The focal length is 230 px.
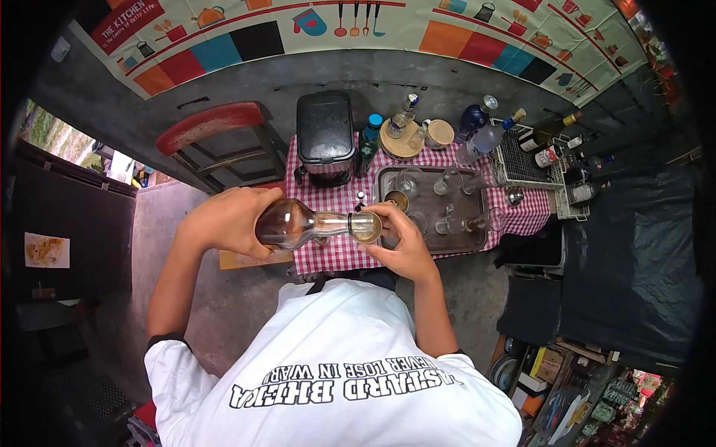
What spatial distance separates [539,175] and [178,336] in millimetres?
1252

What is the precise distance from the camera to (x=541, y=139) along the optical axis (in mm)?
647

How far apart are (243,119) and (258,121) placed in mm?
50

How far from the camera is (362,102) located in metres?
0.631

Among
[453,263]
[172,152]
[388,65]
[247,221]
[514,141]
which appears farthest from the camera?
[453,263]

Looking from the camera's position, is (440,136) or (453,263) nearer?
(440,136)

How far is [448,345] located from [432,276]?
0.507 feet

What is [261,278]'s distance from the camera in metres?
1.293

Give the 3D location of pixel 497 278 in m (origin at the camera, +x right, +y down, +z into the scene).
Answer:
(1.005, 0.389, 1.419)

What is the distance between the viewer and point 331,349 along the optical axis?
10.04 inches

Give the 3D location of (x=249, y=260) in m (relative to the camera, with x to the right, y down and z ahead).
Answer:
(-0.481, 0.160, 0.923)

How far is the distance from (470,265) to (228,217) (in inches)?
59.46

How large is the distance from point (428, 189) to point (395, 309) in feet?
1.469

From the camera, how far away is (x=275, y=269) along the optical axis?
1269 millimetres

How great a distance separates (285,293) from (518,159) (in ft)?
3.215

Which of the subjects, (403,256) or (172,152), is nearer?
(403,256)

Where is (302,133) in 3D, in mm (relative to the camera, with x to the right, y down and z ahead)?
(-131, -210, 490)

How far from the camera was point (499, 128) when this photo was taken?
54.1 centimetres

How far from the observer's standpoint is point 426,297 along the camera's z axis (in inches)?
13.53

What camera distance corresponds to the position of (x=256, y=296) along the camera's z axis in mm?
1326

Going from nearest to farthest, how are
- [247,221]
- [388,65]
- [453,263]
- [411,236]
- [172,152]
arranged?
[247,221]
[411,236]
[388,65]
[172,152]
[453,263]

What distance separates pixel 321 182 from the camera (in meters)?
0.715
